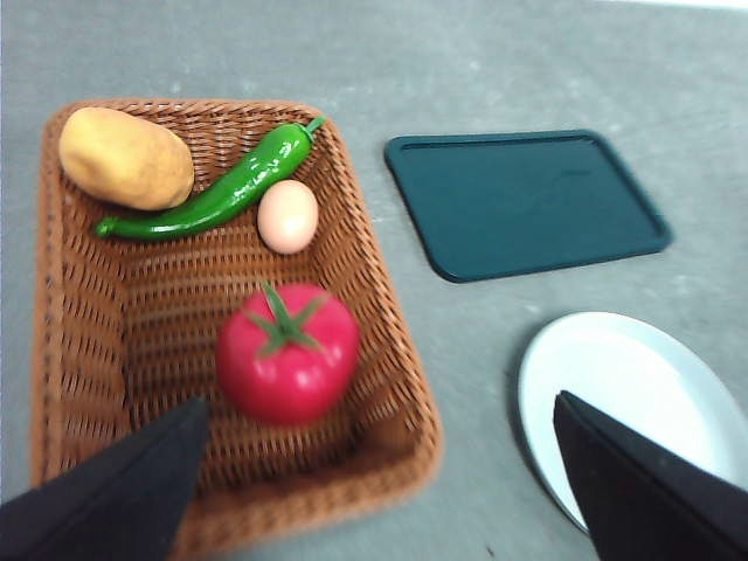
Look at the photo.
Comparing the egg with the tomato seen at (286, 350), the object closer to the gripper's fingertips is the tomato.
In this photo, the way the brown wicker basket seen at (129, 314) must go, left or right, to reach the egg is right.
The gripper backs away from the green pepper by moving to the right.
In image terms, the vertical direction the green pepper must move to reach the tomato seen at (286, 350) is down.
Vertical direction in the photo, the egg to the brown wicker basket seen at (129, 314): down.
